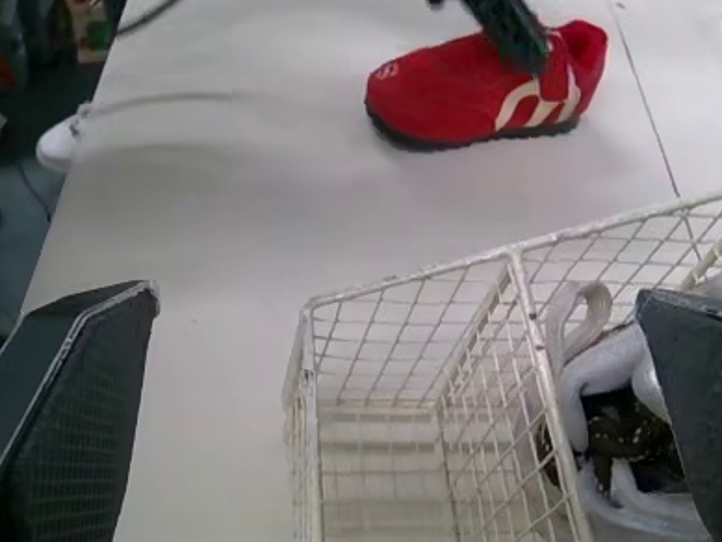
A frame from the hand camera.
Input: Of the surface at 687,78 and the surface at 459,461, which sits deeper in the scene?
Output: the surface at 687,78
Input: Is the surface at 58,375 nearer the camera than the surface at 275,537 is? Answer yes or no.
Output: yes
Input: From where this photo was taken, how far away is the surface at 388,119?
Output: 418 mm
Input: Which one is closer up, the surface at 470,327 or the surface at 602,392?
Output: the surface at 602,392
